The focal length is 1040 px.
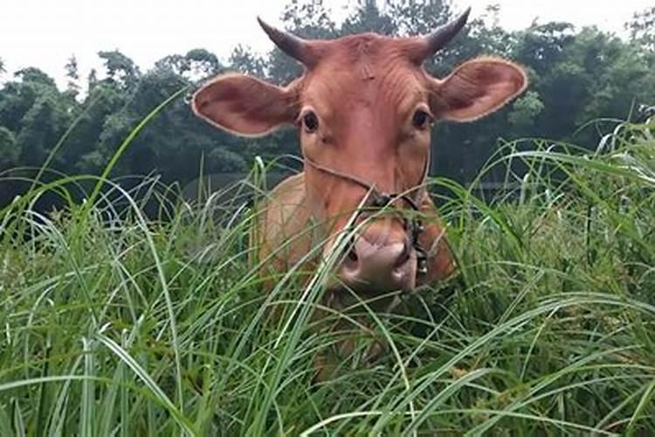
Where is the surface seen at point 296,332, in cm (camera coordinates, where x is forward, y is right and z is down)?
(113, -3, 12)

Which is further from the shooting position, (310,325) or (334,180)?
(334,180)

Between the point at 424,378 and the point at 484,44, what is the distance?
46.3 ft

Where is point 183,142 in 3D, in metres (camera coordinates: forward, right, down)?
(6.86, -0.95, -0.50)

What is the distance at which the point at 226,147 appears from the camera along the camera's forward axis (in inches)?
217

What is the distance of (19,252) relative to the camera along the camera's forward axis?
2.04 m

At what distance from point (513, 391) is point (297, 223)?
4.88 ft

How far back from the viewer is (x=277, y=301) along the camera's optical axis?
1.42 metres

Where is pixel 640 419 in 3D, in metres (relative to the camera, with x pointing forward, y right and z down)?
(1.27, 0.38, 0.25)

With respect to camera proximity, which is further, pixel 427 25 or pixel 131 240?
pixel 427 25

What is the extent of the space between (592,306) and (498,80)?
172 centimetres

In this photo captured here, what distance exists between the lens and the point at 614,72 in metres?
9.89

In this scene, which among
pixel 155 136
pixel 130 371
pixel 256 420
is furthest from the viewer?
pixel 155 136

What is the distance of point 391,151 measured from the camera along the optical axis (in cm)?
239

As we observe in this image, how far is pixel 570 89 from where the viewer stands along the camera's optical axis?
11594 millimetres

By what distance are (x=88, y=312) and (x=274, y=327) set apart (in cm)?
34

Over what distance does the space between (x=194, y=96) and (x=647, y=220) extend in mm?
1766

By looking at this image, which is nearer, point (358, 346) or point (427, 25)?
point (358, 346)

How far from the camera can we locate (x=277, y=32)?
112 inches

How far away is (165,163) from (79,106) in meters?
2.15

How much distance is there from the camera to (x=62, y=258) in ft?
5.89

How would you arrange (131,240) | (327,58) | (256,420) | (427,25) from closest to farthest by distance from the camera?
(256,420) < (131,240) < (327,58) < (427,25)

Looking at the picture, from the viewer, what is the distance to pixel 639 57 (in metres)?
8.95
